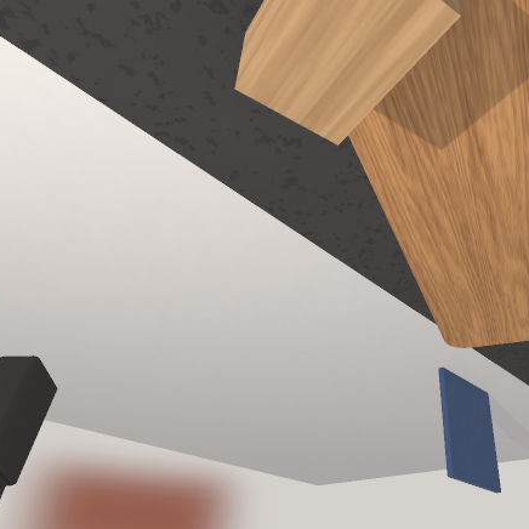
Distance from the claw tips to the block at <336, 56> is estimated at 10.2cm.
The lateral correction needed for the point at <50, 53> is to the left.
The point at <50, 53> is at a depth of 19.5cm.
